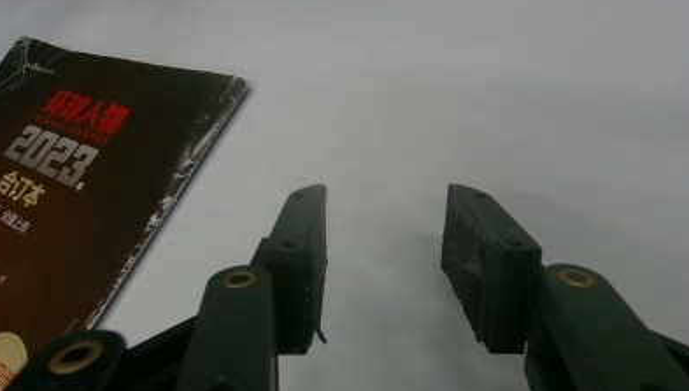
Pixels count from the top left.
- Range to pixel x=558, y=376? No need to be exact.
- 6 cm.
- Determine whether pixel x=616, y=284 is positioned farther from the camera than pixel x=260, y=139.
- No.
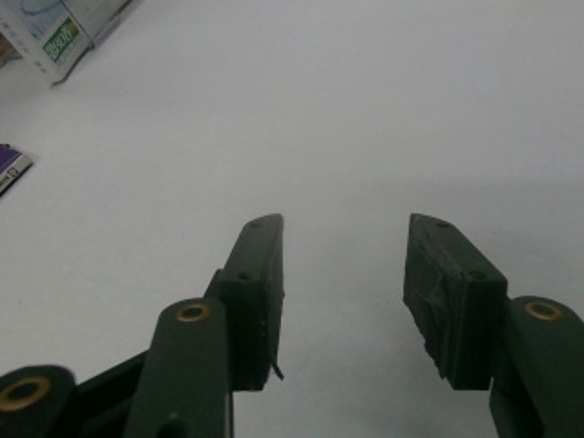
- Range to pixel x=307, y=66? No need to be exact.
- 23 cm.
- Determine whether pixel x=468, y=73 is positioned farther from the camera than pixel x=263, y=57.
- No.
